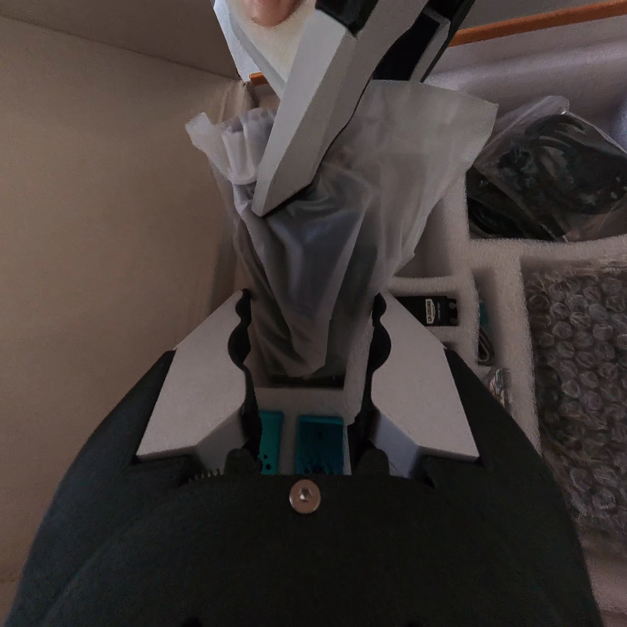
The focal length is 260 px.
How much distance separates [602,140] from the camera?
0.17 m

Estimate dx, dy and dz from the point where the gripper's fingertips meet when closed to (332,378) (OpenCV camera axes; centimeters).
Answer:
(1.3, 5.4, 0.9)

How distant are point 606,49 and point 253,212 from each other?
9.91 inches

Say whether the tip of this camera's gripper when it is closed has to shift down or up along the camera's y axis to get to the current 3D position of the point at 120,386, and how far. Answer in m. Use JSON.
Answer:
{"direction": "down", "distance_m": 0.055}

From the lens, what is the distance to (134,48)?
18.7 cm

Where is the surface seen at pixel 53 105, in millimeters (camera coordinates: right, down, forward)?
(-167, -134, 169)

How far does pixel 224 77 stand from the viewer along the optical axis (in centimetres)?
20.1

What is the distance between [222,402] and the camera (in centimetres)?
7.3

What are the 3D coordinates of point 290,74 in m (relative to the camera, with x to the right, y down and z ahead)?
(-0.007, -0.074, 0.081)

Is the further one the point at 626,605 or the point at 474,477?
the point at 626,605

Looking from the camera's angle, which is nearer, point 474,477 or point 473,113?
point 474,477

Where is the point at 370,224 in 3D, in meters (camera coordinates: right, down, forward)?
(0.024, -0.037, 0.109)

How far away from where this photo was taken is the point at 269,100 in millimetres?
210

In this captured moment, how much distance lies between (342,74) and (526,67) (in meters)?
0.19

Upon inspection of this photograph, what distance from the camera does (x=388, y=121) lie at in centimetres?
10.5

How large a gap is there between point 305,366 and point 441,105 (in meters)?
0.13

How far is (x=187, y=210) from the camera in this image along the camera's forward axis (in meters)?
0.18

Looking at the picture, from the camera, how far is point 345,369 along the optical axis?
157 millimetres

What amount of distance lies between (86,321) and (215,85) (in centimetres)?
19.2

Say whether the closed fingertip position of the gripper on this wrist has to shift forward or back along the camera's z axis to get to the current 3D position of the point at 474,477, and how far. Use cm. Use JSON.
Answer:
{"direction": "back", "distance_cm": 9.6}

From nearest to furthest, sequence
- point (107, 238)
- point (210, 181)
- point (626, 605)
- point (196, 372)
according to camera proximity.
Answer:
point (196, 372)
point (626, 605)
point (107, 238)
point (210, 181)

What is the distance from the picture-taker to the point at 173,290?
164 millimetres

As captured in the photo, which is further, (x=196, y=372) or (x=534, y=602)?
(x=196, y=372)

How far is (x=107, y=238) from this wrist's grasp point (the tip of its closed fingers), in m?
0.13

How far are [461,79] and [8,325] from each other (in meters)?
0.32

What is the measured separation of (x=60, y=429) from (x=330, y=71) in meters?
0.20

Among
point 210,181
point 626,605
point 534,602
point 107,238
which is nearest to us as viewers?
point 534,602
